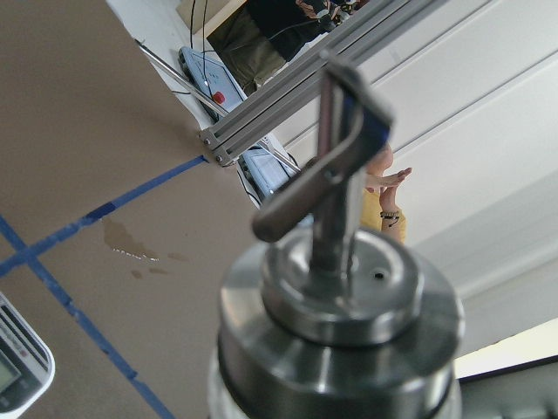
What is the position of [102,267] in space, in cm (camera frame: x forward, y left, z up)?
(37.4, 16.5, -5.5)

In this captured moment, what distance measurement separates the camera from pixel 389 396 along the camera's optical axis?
116 mm

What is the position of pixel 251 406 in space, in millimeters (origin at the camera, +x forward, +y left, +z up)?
(128, 9, -63)

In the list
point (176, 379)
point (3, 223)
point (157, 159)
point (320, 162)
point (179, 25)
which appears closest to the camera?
point (320, 162)

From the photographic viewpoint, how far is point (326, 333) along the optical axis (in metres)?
0.122

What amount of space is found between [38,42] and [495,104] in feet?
7.755

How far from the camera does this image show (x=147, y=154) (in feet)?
1.755

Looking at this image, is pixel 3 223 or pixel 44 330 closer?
pixel 44 330

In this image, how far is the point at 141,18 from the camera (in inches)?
40.81

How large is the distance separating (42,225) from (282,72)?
15.06 inches

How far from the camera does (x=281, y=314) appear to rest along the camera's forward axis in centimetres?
12.9

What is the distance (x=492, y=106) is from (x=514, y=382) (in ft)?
6.262

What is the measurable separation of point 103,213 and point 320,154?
345 millimetres

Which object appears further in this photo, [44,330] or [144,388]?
[144,388]

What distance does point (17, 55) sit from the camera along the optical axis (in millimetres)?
450

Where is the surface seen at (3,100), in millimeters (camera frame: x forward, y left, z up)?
(396, 273, 106)

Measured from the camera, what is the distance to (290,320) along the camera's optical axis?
0.417ft

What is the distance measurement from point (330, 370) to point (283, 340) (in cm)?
1.7

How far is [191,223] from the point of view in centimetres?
52.2

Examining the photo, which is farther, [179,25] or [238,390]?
[179,25]

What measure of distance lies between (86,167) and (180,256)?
0.140 metres

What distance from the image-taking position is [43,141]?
1.334 ft

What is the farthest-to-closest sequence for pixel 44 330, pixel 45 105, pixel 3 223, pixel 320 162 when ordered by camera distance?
pixel 45 105 → pixel 3 223 → pixel 44 330 → pixel 320 162
